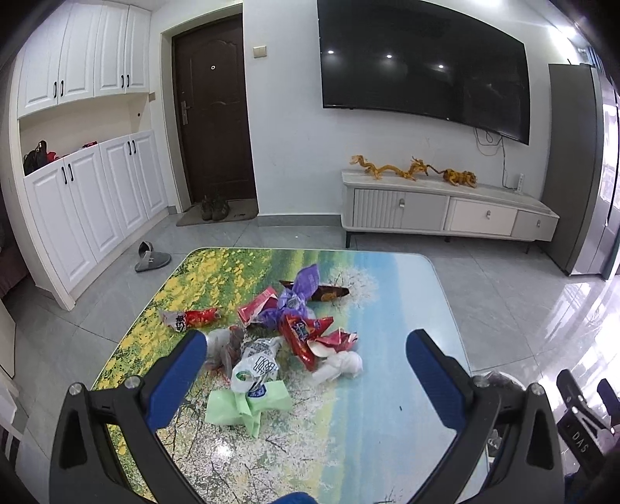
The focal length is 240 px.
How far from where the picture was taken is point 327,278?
18.06 inches

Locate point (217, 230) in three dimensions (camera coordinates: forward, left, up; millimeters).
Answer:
(1753, 698, 238)

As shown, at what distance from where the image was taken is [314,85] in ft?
3.803

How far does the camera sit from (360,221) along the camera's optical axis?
1.334 meters

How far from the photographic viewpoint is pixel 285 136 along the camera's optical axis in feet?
4.515

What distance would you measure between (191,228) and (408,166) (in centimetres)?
174.0

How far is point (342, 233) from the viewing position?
1604 mm

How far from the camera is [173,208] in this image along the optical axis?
2162mm

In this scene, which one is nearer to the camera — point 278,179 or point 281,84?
point 281,84

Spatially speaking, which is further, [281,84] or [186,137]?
[186,137]

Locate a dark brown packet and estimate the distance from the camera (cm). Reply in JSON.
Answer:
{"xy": [329, 292], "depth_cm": 39.9}

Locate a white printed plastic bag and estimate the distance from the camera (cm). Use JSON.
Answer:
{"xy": [255, 366], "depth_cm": 25.3}

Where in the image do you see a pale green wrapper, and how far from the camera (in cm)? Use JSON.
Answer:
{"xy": [248, 403], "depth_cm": 22.6}

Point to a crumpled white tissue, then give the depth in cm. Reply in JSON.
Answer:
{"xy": [341, 366], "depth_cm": 27.4}

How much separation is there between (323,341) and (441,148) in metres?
1.556

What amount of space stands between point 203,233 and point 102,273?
0.924 m

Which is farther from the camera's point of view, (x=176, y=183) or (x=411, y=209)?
(x=176, y=183)

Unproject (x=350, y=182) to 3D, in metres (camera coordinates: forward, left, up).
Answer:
(1.224, -0.234, 0.429)

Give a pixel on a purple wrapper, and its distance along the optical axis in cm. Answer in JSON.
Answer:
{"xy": [298, 291], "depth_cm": 35.7}

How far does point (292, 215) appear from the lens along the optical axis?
1.689 metres

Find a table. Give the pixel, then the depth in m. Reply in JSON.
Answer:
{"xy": [387, 406], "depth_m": 0.242}

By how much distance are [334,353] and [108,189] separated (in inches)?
78.22

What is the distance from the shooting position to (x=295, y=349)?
0.279 metres
